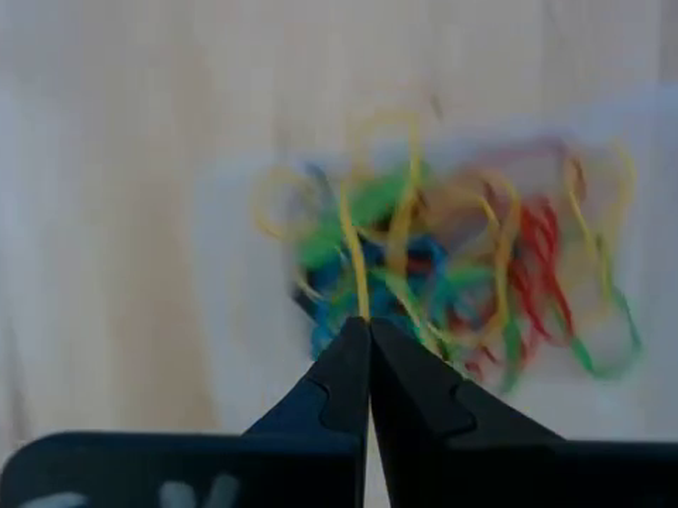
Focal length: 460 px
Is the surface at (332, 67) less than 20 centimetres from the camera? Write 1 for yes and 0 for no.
0
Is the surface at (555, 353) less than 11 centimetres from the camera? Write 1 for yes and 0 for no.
0
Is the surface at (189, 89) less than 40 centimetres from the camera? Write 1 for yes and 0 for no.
1
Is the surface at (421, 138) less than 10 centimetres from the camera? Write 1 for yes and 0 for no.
0
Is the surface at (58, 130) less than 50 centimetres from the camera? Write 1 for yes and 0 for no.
1
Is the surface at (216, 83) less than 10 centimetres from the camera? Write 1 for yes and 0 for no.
0
